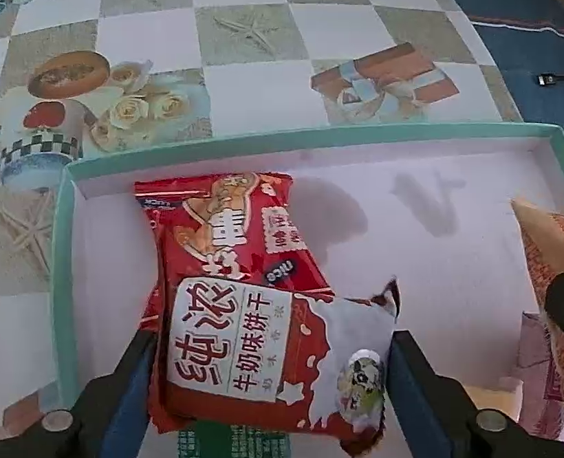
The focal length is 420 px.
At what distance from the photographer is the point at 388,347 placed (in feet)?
0.352

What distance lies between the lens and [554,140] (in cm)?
23.6

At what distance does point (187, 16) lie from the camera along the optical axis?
255mm

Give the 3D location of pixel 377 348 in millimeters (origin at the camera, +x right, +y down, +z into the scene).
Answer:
(26, 32, 107)

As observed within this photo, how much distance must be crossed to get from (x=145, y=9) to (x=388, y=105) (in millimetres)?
177

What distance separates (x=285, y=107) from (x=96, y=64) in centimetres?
12.1

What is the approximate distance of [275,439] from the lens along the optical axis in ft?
0.465

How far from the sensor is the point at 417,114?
0.251 m

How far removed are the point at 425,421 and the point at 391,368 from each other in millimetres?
25

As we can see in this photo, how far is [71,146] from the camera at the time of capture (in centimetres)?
20.6

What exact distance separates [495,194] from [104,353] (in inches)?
9.08

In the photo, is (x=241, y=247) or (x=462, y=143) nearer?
(x=241, y=247)

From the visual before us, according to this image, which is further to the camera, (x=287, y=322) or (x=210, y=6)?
(x=210, y=6)

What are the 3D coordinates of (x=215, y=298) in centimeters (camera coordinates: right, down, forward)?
(-1.7, 1.8, 10.9)

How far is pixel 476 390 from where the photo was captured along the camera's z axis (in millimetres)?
161

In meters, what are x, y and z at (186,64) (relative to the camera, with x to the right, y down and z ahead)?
(-0.058, -0.100, 0.237)

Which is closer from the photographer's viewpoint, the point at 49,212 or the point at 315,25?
the point at 49,212

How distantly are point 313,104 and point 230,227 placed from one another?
116 millimetres

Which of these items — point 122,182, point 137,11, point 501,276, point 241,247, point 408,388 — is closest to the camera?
point 408,388

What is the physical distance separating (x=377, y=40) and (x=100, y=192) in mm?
207

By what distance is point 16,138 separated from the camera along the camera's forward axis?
203mm

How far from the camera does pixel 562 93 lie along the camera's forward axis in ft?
0.970

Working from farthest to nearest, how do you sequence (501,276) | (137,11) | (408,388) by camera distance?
(137,11) → (501,276) → (408,388)
